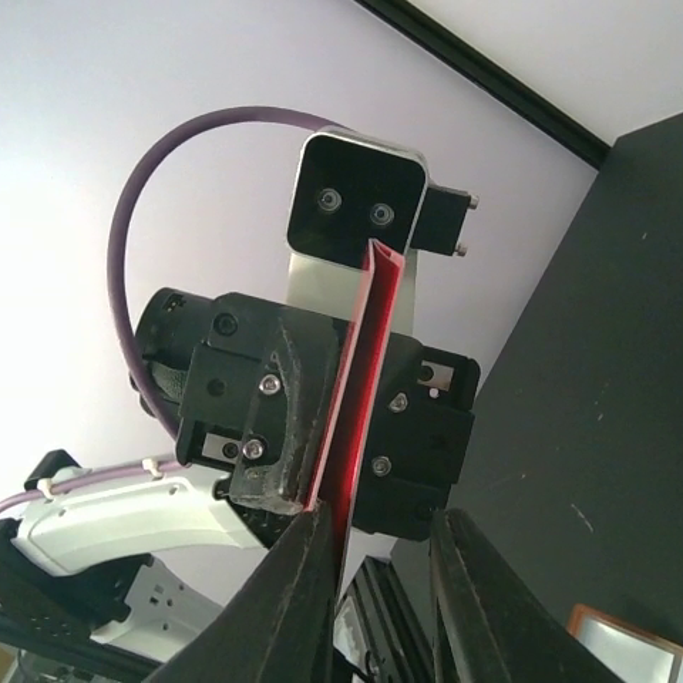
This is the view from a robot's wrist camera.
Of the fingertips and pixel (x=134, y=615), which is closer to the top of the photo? The fingertips are nearer the top of the photo than pixel (x=134, y=615).
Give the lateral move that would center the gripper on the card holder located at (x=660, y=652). Around 18.9 cm right.
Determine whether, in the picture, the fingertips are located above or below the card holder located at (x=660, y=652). In the picture, the fingertips are above the card holder located at (x=660, y=652).
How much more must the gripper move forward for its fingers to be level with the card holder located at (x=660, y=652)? About 17.2 cm, forward only.
